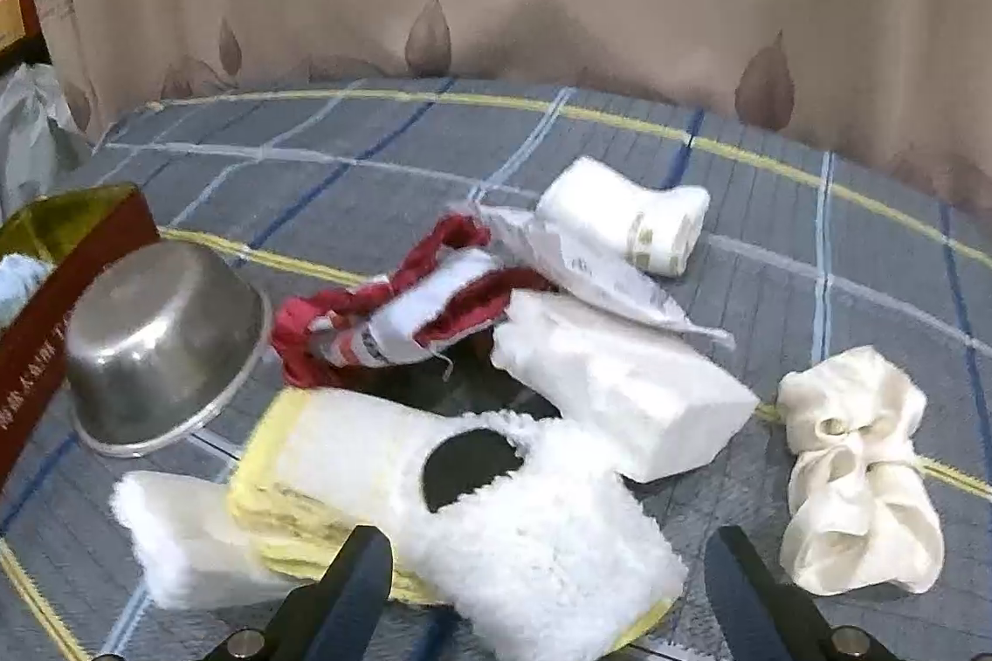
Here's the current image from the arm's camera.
<question>In top-left-origin pixel coordinates, is the y of the white packet at pixel [622, 387] minus the y of the rolled white sock at pixel [622, 221] positive or negative?</question>
<answer>positive</answer>
<question>Pulling the upturned steel bowl at pixel [159, 352] toward the side edge of the photo it's closest to: right or left?</question>
<answer>left</answer>
